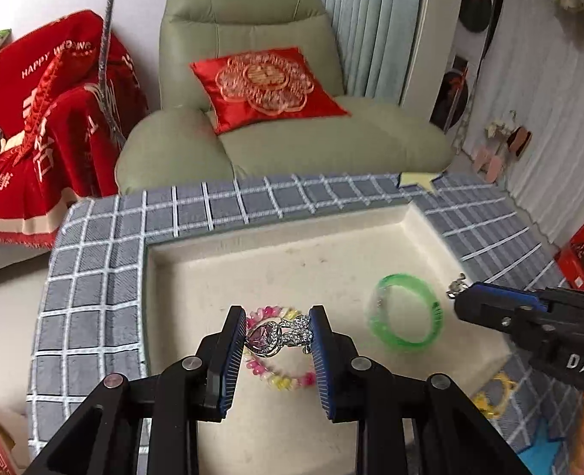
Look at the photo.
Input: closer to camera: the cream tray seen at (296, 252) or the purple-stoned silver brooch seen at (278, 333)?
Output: The purple-stoned silver brooch.
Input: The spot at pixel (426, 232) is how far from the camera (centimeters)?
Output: 27.3cm.
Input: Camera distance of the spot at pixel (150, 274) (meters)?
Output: 0.198m.
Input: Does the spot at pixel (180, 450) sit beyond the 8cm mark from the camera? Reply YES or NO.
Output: NO.
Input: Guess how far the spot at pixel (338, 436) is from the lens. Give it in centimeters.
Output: 14.5cm.
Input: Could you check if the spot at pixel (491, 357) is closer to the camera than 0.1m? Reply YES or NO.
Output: NO.
